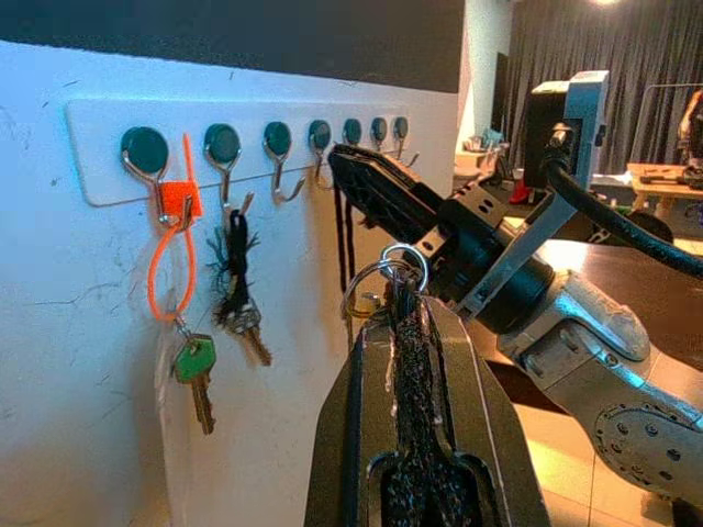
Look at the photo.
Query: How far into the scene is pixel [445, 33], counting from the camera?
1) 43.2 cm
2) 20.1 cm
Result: 1)
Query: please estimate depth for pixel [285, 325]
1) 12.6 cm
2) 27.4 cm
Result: 2)
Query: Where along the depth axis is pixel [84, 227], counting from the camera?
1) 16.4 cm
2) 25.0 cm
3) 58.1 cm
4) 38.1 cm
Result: 1)
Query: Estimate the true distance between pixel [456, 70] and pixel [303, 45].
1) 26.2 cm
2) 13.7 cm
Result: 1)
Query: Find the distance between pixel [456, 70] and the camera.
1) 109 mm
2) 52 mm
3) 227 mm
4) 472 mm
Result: 4)
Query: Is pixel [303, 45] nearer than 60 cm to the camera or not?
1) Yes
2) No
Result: 1)
